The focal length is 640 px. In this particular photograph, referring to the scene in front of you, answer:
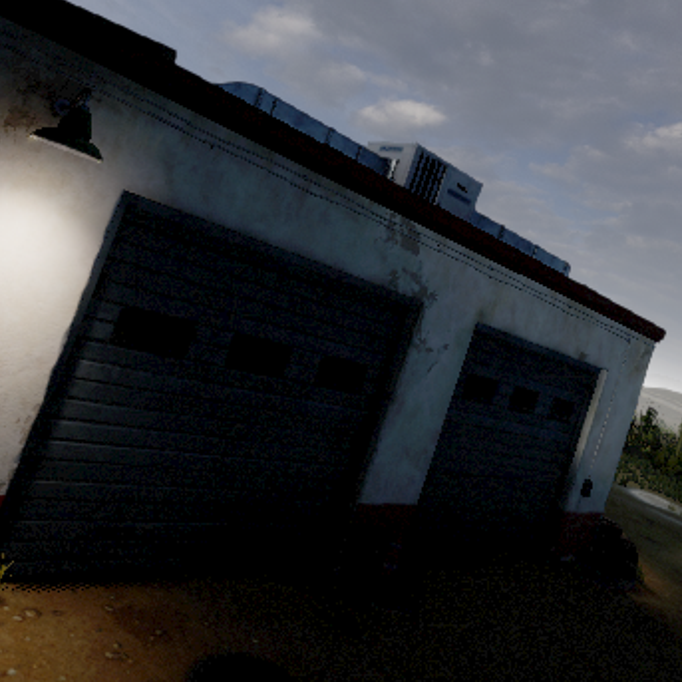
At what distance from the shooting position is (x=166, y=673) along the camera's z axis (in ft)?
17.0

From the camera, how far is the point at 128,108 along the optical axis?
15.8 ft

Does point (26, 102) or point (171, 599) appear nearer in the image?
point (26, 102)

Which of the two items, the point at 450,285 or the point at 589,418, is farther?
the point at 589,418

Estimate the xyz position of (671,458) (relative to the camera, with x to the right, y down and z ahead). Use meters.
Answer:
(18.62, 6.45, 35.34)

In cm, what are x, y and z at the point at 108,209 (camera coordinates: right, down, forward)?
(-176, -103, 497)

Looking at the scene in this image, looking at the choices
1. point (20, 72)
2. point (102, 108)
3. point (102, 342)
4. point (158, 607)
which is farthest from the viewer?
point (158, 607)

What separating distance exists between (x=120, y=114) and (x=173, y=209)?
2.91 feet

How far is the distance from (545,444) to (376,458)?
3.73 meters

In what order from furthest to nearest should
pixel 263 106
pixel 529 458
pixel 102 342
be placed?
1. pixel 529 458
2. pixel 263 106
3. pixel 102 342

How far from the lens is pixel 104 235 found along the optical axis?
501cm

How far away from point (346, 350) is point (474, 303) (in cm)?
187

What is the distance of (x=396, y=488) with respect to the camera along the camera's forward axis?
7832mm

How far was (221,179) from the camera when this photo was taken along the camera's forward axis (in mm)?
5428

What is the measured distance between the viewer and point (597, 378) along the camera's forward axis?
10345mm

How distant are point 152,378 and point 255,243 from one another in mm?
1481

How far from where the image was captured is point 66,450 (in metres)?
5.53

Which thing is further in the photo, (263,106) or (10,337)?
(263,106)

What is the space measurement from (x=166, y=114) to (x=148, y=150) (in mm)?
321

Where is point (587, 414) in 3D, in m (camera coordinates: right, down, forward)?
(4.09, 1.17, 10.40)

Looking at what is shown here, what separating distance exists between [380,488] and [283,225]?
11.2 ft

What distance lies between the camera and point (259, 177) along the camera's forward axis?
5.63 meters

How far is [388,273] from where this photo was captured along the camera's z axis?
22.5 feet
